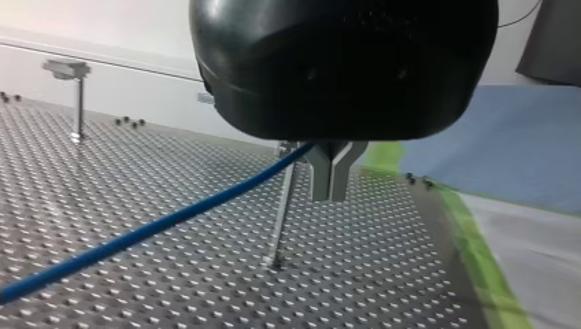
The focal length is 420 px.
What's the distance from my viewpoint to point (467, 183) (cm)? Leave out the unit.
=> 89.5
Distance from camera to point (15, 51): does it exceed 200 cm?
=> no
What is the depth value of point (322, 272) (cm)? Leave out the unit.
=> 39.1
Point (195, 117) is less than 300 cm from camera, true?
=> yes
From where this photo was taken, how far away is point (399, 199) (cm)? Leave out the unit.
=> 62.6
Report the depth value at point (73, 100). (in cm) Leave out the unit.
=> 124.2
